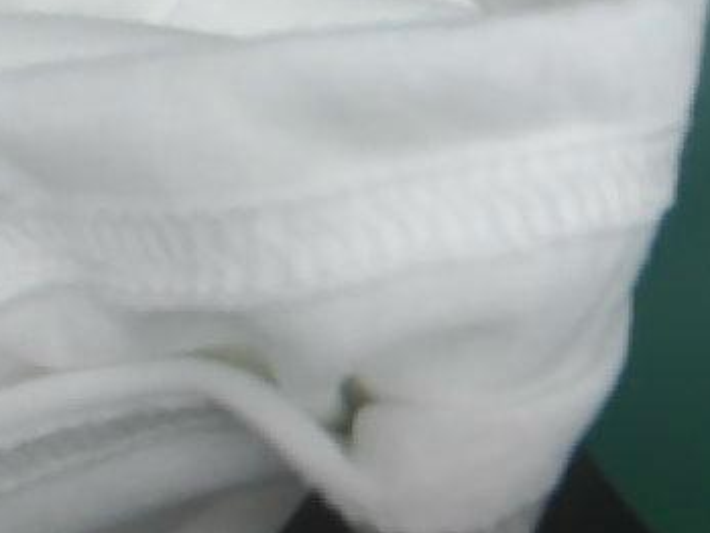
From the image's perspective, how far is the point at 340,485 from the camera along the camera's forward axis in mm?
90

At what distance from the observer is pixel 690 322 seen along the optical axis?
0.179 metres

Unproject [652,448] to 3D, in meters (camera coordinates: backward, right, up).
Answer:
(-0.188, 0.056, -0.034)

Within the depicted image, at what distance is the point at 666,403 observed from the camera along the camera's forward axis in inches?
7.28

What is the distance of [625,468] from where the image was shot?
0.190m

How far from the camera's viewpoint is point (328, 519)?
0.300 ft

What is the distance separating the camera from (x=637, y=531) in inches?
3.44

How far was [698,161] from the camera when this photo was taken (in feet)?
0.554

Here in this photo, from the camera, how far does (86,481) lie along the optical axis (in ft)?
0.368

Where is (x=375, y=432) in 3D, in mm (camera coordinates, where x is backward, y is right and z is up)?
(-91, 2, -15)

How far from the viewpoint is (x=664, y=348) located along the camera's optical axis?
0.181 metres
